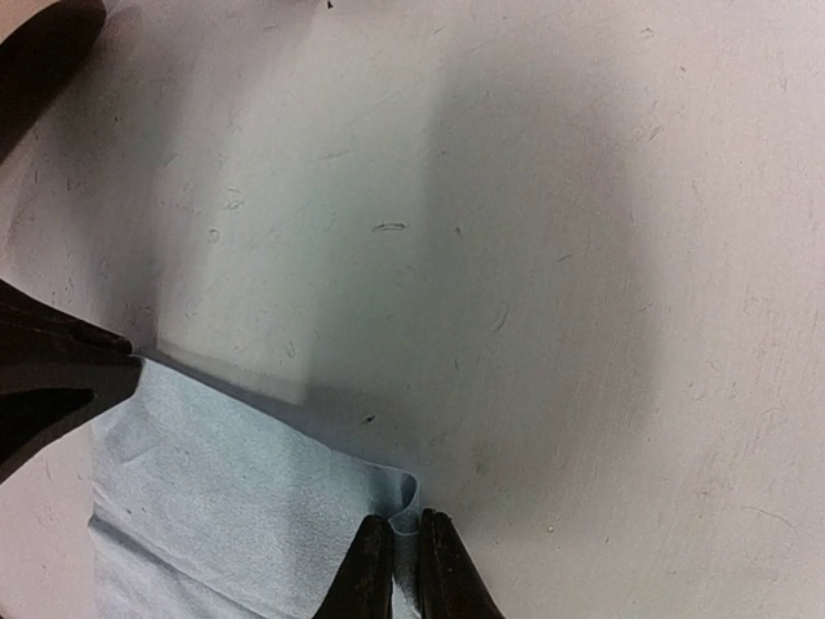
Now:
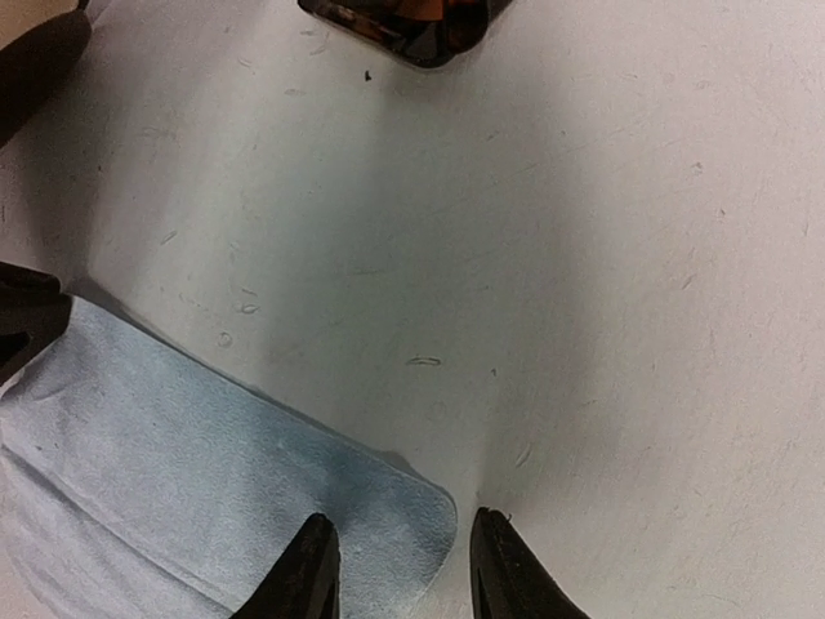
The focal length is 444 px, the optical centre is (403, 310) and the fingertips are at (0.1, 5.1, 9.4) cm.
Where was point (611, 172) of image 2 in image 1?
[556, 43]
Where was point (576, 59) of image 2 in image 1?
out of view
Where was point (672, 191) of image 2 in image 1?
[623, 54]
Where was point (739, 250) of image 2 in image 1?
[708, 102]
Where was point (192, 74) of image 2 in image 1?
[192, 32]
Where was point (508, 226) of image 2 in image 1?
[458, 98]
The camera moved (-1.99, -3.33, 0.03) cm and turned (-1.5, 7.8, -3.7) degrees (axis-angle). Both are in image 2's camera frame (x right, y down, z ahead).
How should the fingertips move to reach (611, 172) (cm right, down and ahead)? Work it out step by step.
Same point in image 1: (556, 43)
Lens distortion: too large to triangulate
Depth by eye ≈ 9.3 cm
Right of the camera ≈ 4.9 cm
Down from the camera ≈ -3.3 cm
Offset = (right, down, depth) − fingertips = (4.9, -3.3, 9.3) − (0.1, 5.1, 9.4) = (4.8, -8.4, -0.1) cm
Would closing now pinch that exact spot? no
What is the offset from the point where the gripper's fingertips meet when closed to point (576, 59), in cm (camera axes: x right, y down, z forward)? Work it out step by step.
Same point in image 1: out of view, so can't triangulate
Depth by eye ≈ 9.4 cm
Right of the camera ≈ 4.4 cm
Down from the camera ≈ -6.3 cm
Offset = (right, down, depth) − fingertips = (4.4, -6.3, 9.4) − (0.1, 5.1, 9.4) = (4.3, -11.4, 0.0) cm
Would closing now pinch that exact spot? no
